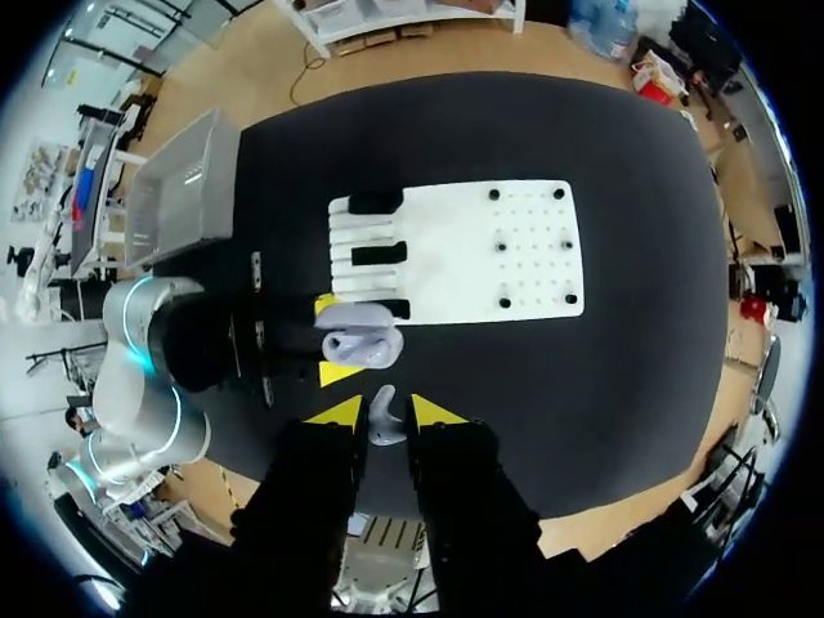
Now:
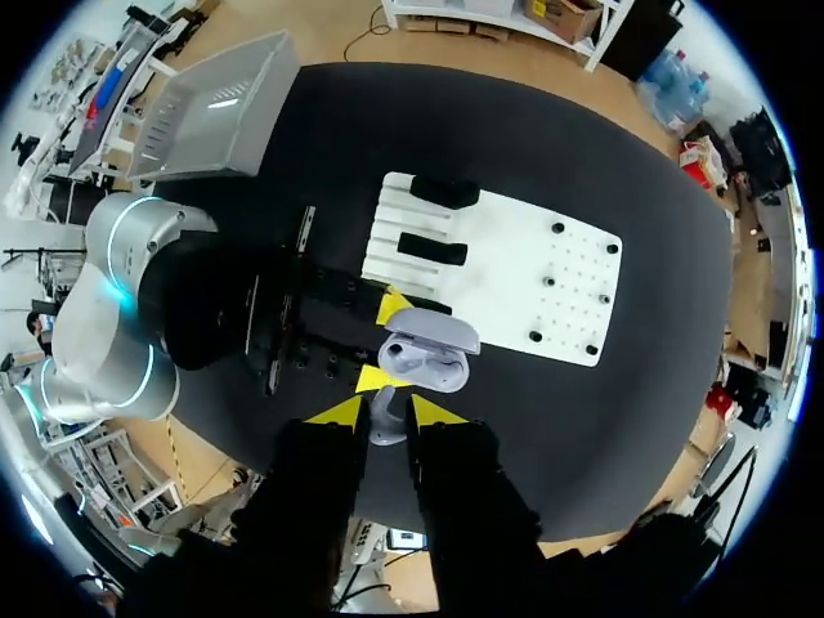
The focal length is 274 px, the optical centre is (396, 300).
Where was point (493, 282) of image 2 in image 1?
[447, 265]
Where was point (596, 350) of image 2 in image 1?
[576, 298]
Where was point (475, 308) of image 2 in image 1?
[438, 294]
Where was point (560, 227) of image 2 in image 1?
[496, 193]
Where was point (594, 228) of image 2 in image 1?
[532, 181]
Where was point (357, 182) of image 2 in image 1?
[309, 217]
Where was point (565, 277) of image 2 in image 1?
[518, 237]
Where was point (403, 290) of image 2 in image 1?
[369, 297]
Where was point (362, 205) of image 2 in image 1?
[317, 236]
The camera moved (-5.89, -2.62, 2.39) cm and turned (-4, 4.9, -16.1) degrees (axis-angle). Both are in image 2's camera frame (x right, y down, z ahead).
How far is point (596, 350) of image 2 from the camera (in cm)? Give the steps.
In image 1: (576, 298)
Lens distortion: too large to triangulate
Depth by eye ≈ 24.5 cm
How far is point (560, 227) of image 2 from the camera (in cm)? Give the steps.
In image 1: (496, 193)
Lens distortion: too large to triangulate
Depth by eye ≈ 24.6 cm
